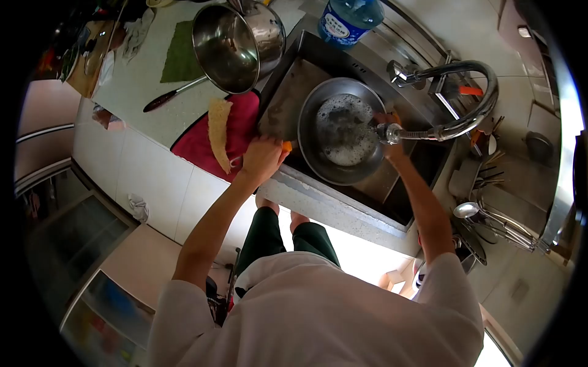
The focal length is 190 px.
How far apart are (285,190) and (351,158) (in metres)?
0.291

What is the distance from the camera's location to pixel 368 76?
49.5 centimetres

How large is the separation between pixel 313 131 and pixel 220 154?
0.320 m

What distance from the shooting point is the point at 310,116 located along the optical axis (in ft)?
1.916

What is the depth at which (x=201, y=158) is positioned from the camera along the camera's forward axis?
1.439ft

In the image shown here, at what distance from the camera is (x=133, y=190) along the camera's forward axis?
1132mm

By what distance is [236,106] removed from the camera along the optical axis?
42.7 centimetres

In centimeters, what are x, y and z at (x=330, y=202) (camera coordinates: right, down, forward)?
(8.2, 6.9, 53.4)

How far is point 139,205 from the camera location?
117.7cm

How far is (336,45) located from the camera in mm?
421

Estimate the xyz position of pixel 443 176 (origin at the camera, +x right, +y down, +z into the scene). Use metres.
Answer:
(0.545, -0.005, 0.570)

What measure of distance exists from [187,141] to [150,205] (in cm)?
130.9

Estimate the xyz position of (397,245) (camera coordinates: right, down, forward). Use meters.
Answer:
(0.363, 0.258, 0.615)

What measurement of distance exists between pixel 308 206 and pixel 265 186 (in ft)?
0.437

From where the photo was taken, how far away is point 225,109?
382 millimetres

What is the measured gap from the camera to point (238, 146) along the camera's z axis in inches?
17.80

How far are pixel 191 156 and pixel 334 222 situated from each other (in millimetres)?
448
